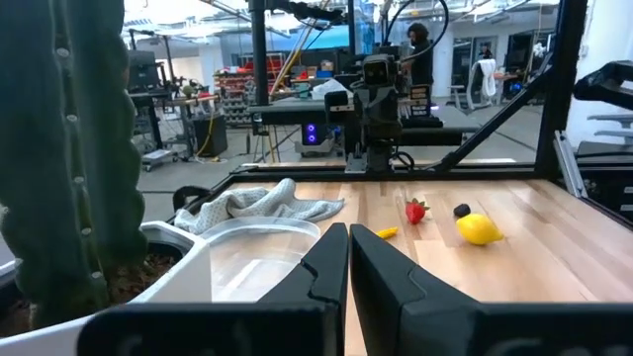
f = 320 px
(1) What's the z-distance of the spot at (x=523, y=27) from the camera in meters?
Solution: Estimated at 4.418 m.
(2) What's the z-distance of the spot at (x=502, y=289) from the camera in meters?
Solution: Estimated at 0.393 m.
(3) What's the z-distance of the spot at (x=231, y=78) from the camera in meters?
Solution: Estimated at 4.888 m.
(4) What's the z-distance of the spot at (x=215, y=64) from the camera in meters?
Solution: Estimated at 4.868 m.
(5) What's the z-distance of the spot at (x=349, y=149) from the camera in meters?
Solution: Estimated at 0.969 m.
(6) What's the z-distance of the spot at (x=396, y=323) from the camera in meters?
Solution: Estimated at 0.060 m.
